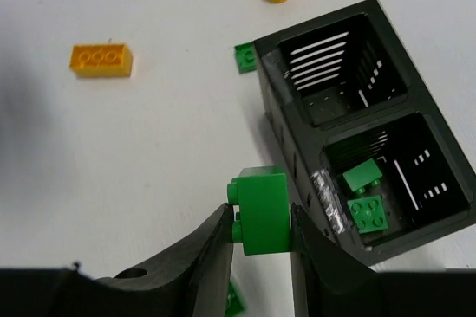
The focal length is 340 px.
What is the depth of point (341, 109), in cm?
35.9
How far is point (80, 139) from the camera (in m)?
0.391
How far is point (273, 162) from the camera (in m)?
0.373
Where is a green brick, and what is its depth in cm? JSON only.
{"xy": [263, 210], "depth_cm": 13.6}
